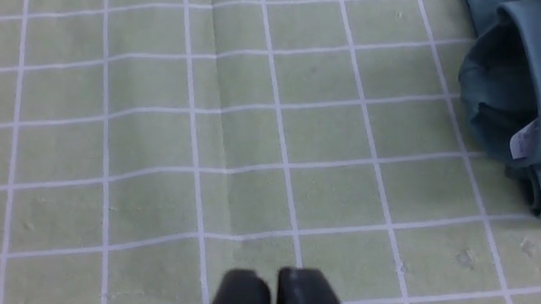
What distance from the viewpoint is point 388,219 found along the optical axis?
42.0 centimetres

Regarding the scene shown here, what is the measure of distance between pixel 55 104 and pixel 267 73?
0.121 m

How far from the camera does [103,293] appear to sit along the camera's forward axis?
1.287 feet

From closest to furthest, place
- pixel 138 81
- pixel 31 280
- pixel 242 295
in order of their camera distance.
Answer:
pixel 242 295 → pixel 31 280 → pixel 138 81

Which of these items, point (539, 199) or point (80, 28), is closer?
point (539, 199)

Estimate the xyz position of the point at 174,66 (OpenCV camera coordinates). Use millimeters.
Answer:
(-55, -49, 472)

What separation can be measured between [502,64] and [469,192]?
0.072 meters

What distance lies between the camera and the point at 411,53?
0.483 meters

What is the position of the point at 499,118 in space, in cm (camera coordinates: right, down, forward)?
(11.9, -1.8, 42.8)

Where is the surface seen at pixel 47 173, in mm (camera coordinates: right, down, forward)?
(-117, 11, 430)

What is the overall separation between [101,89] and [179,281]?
0.129m

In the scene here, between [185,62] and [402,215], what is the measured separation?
0.154 m

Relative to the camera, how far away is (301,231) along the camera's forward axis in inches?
16.33

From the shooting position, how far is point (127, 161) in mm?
434

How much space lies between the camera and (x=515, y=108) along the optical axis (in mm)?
425

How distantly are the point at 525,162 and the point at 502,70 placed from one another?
0.188ft

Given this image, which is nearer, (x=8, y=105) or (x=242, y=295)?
(x=242, y=295)

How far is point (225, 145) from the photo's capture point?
443mm

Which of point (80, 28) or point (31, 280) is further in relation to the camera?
point (80, 28)

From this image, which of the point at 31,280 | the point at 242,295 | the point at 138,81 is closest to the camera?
the point at 242,295

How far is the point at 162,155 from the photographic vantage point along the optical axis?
0.435 m

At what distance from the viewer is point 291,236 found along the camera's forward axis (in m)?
0.413

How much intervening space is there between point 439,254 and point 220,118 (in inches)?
5.45
